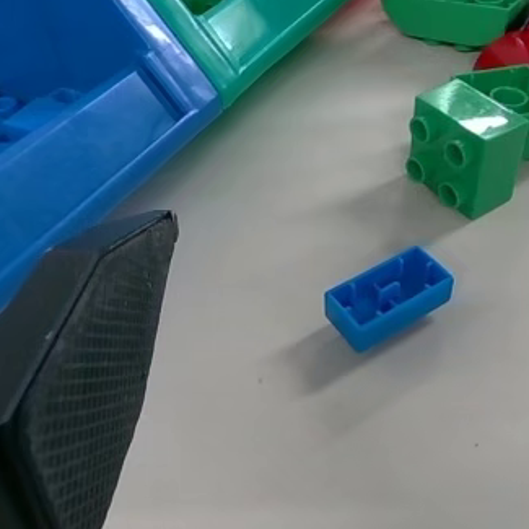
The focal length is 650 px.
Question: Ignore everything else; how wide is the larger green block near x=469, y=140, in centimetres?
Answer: About 3.5 centimetres.

